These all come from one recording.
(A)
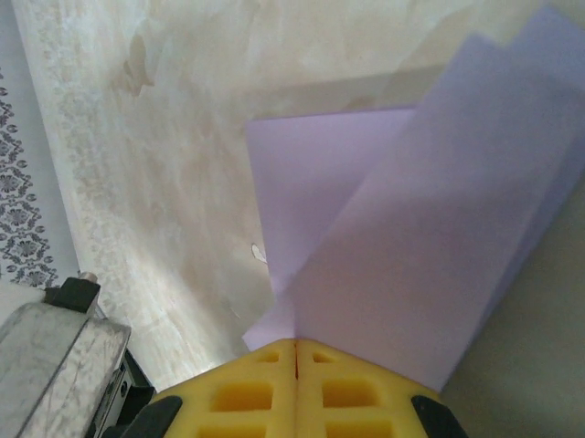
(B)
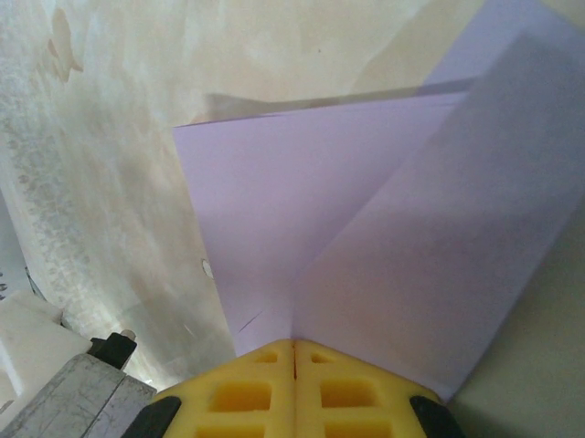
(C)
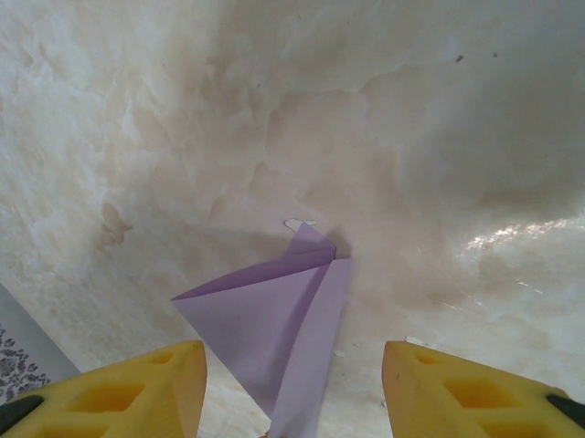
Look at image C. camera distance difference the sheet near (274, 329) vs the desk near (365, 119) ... 2.1 in
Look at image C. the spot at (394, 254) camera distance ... 5.4 in
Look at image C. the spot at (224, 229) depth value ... 7.4 in
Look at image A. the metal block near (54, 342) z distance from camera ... 2.8 in
